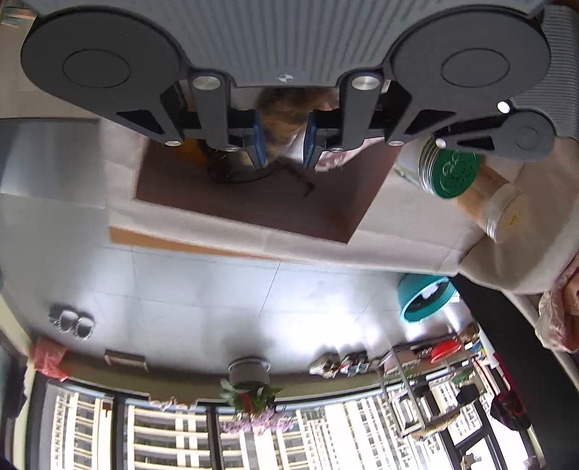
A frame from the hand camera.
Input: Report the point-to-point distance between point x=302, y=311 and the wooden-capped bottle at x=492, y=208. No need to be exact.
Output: 1.21 m
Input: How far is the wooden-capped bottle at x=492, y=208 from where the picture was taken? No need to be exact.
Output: 0.24 m
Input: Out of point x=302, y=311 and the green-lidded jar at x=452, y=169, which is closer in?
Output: the green-lidded jar at x=452, y=169
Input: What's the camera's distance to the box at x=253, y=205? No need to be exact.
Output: 0.24 m
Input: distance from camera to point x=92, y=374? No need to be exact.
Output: 1.31 m
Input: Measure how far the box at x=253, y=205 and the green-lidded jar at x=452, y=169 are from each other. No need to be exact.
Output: 0.19 m
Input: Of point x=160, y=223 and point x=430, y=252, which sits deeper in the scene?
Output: point x=430, y=252
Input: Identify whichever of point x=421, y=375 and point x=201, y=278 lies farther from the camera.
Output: point x=421, y=375
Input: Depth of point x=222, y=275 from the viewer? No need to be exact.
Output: 1.09 m
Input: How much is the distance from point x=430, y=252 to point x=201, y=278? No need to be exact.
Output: 0.92 m
